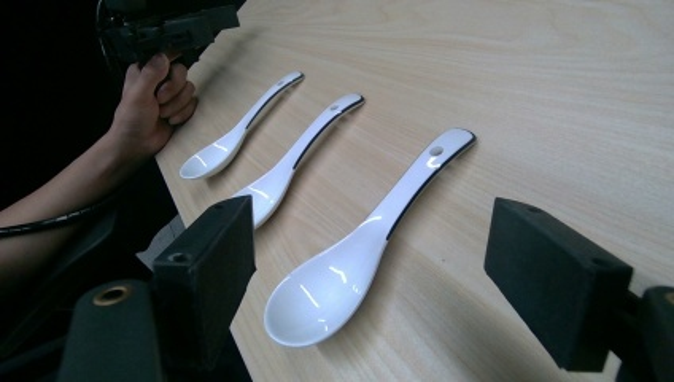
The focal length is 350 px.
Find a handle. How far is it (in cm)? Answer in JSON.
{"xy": [455, 139], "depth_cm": 17.0}
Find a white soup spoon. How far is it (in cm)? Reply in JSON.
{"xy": [317, 298], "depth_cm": 15.8}
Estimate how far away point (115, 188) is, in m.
0.411
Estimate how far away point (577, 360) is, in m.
0.067
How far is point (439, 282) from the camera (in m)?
0.146
